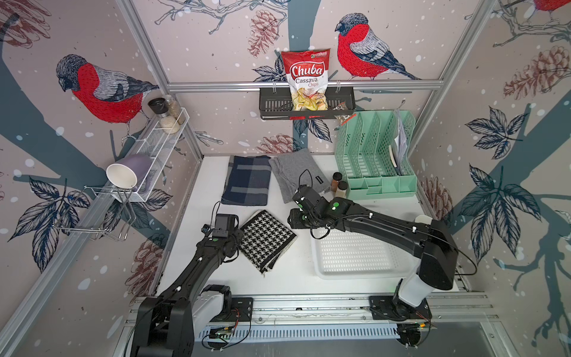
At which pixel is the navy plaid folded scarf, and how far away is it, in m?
(247, 180), 1.099 m
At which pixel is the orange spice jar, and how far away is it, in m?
(337, 176), 1.027 m
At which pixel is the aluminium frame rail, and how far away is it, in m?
(332, 87), 0.951 m
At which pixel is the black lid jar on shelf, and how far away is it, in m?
(158, 105), 0.794 m
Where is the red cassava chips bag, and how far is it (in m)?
(307, 71), 0.819 m
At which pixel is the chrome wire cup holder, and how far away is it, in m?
(100, 212), 0.602 m
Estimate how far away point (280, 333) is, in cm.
70.8
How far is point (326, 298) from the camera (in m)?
0.780
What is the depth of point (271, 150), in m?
1.264
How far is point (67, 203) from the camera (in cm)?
56.1
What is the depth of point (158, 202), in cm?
92.0
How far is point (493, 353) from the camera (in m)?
0.676
